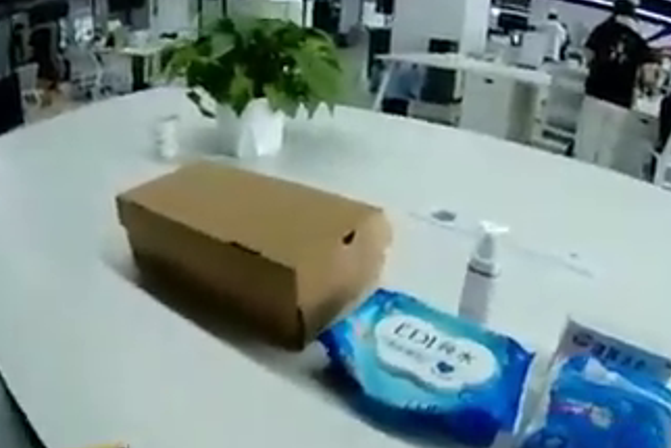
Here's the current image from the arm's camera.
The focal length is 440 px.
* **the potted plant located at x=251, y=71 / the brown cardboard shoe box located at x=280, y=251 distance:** 0.544 m
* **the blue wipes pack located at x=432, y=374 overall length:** 0.167 m
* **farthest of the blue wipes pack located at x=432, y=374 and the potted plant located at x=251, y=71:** the potted plant
